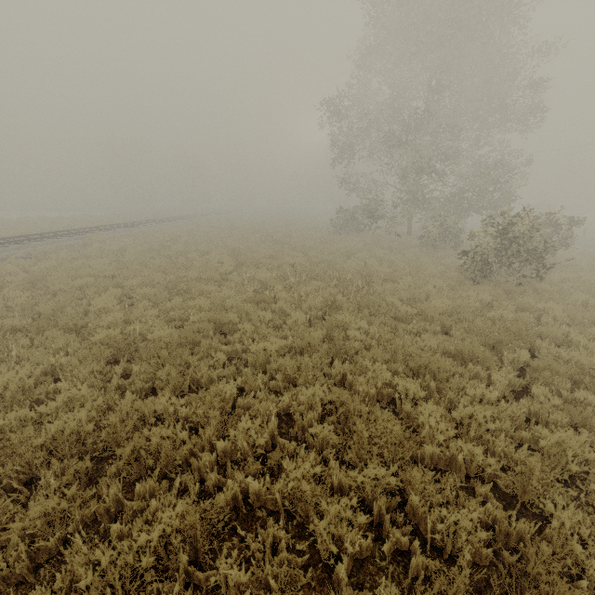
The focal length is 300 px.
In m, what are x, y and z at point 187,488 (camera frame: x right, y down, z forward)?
(-1.42, 2.46, 3.83)

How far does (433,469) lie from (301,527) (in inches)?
79.8

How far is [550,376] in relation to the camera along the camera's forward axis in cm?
562

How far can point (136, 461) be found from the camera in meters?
3.89

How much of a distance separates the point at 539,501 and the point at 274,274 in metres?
10.0

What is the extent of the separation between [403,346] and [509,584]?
436 centimetres

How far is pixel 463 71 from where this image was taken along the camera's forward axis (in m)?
22.7

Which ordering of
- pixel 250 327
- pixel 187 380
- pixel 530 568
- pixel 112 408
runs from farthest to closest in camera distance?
1. pixel 250 327
2. pixel 187 380
3. pixel 112 408
4. pixel 530 568

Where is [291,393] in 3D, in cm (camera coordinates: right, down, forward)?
(-11, 178, 552)

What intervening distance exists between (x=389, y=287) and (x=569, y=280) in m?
9.41

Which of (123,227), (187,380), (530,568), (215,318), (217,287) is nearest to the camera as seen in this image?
(530,568)

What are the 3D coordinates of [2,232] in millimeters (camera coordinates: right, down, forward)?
(-22293, -4880, 22469)

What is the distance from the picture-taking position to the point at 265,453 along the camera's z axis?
13.4 ft

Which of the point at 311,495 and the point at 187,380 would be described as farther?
the point at 187,380

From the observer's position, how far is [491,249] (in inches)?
503

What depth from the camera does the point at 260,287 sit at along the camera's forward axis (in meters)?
11.1

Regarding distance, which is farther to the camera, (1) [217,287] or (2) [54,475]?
(1) [217,287]

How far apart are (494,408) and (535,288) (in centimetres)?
926

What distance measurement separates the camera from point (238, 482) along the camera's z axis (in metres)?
3.63

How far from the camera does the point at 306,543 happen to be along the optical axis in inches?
124

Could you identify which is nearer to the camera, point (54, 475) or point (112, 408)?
point (54, 475)

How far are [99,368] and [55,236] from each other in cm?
1863

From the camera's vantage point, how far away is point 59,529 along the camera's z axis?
3.16 metres
